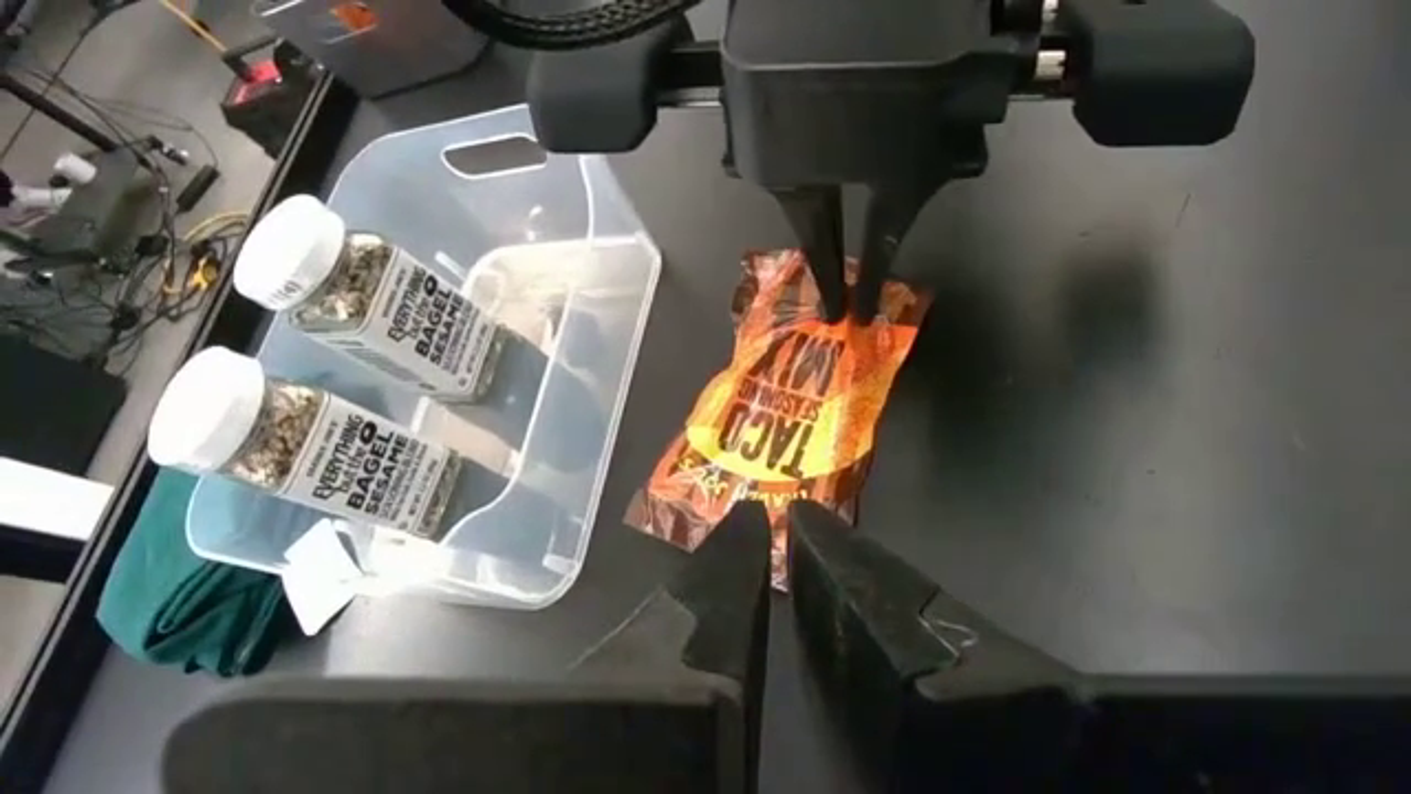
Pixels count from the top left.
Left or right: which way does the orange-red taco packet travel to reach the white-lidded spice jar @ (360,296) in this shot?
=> left
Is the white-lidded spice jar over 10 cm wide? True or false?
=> false
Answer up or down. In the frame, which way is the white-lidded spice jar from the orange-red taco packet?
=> up
